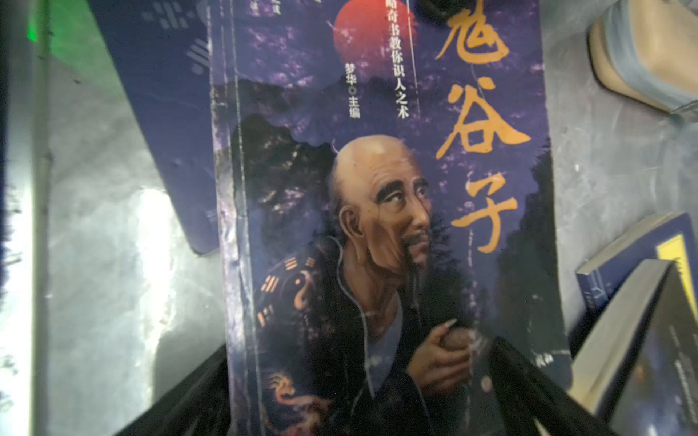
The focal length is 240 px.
- Find the real distance, not the image one, between the bald bearded man @ (377,189) and the spot at pixel (307,39). In mm, please. A rough figure will do. Format: JSON
- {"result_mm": 55}
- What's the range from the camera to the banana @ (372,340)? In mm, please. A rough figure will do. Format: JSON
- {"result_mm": null}
- Compare the depth of the spot at pixel (97,213) and the spot at pixel (626,380). Which is farther? Format: JSON
- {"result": "spot at pixel (626,380)"}
- What's the depth to the spot at pixel (169,239)? In mm, please. A rough figure will do. Format: JSON
- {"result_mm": 92}
